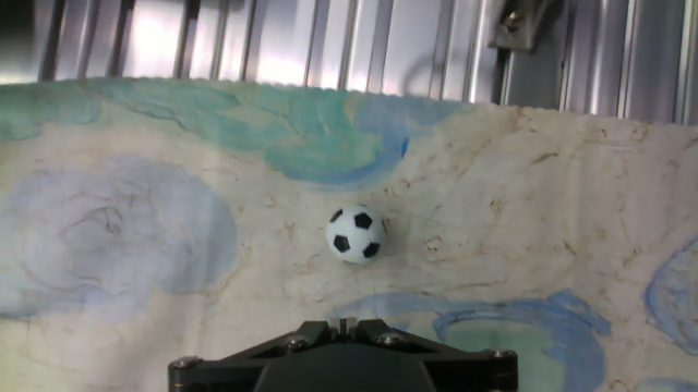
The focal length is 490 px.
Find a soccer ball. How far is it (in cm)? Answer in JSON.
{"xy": [357, 233], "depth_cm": 27.0}
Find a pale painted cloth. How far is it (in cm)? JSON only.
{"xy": [178, 181], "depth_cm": 29.6}
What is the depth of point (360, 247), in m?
0.270
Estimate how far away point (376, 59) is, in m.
0.310
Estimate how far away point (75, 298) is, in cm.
28.9
